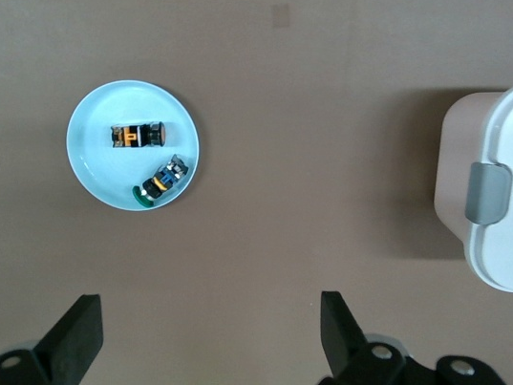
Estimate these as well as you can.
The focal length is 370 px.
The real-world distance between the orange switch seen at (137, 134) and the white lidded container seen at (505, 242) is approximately 0.45 metres.
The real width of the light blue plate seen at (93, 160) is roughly 0.19 metres.
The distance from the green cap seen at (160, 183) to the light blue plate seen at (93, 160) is 0.11 metres.
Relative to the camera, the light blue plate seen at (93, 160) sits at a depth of 0.53 metres.
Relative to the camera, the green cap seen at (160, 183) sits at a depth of 0.51 metres.
